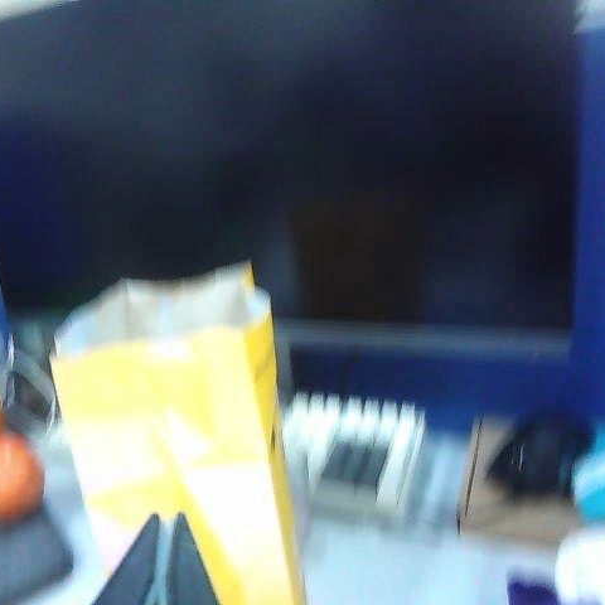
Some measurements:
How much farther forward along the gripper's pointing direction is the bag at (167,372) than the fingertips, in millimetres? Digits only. 153
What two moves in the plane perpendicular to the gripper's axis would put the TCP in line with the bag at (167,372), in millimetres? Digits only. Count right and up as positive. -20, -91
